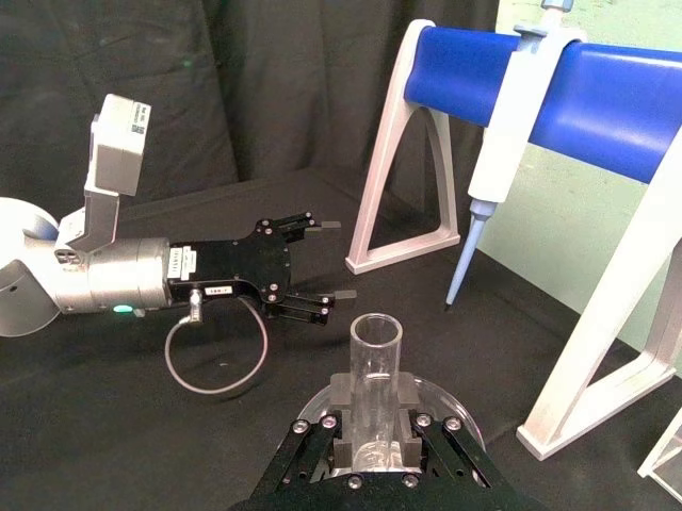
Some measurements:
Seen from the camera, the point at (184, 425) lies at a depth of 34.9 cm.
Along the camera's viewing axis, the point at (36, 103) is 58.3 cm out.
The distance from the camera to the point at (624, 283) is 25.2 cm.
